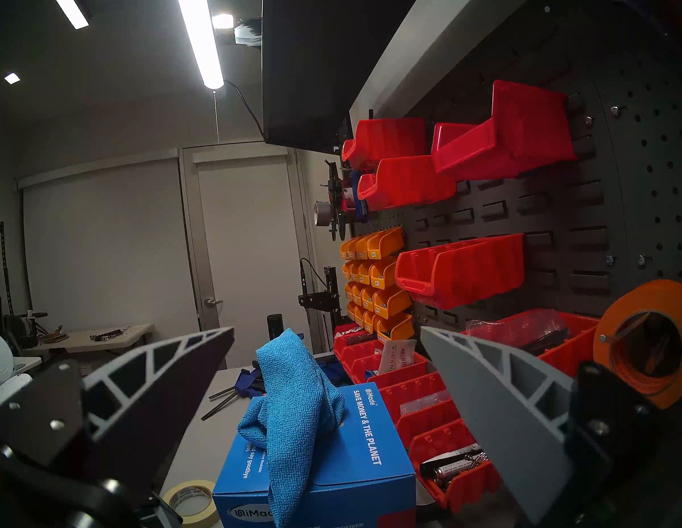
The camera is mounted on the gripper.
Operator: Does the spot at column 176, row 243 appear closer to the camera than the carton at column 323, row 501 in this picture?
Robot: no
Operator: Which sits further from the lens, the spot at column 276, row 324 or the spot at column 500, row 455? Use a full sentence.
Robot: Out of the spot at column 500, row 455 and the spot at column 276, row 324, the one further from the camera is the spot at column 276, row 324.
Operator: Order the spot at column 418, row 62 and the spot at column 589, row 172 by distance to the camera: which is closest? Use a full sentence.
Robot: Of the spot at column 589, row 172 and the spot at column 418, row 62, the one nearer the lens is the spot at column 589, row 172.
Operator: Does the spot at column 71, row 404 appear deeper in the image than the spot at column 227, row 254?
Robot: no
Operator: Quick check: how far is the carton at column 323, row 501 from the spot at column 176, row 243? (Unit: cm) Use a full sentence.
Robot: Taking depth into account, the carton at column 323, row 501 and the spot at column 176, row 243 are 265.0 centimeters apart.
